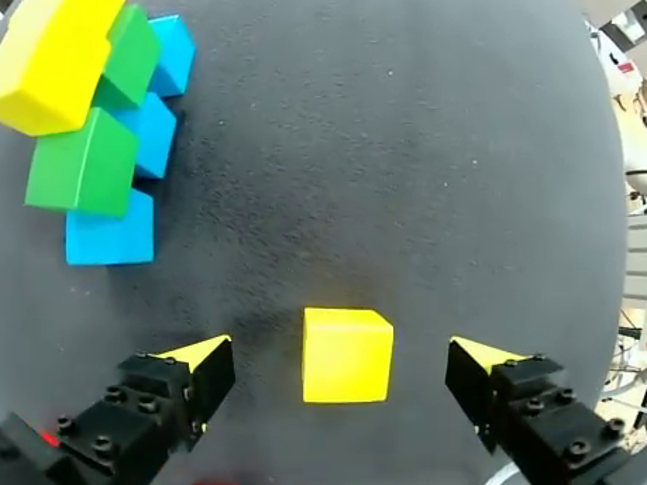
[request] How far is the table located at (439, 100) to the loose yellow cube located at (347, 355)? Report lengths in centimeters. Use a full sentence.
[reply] Going straight from the table located at (439, 100) to the loose yellow cube located at (347, 355) covers 13.0 centimeters.
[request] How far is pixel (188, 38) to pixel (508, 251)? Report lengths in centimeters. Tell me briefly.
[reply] Going straight from pixel (188, 38) to pixel (508, 251) covers 19.8 centimeters.
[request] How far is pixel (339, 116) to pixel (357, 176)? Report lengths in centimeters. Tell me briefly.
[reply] Going straight from pixel (339, 116) to pixel (357, 176) covers 3.0 centimeters.
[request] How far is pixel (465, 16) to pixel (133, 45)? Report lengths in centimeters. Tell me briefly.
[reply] Going straight from pixel (465, 16) to pixel (133, 45) covers 19.5 centimeters.
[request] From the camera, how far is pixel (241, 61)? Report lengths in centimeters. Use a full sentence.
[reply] From the look of it, pixel (241, 61) is 12.4 centimeters from the camera.
